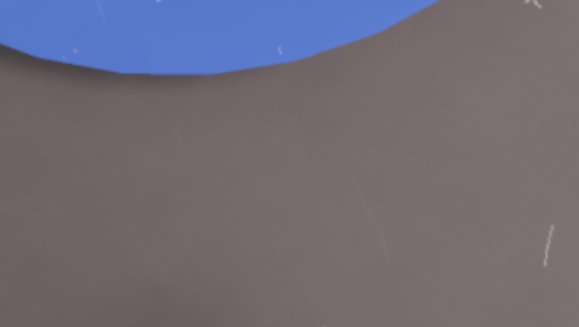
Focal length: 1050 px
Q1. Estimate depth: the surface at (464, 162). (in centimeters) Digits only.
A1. 28.3

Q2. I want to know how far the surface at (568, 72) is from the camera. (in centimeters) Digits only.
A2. 27.8

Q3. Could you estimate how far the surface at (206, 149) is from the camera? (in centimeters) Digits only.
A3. 27.6

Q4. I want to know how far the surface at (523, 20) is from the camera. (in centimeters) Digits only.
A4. 27.2

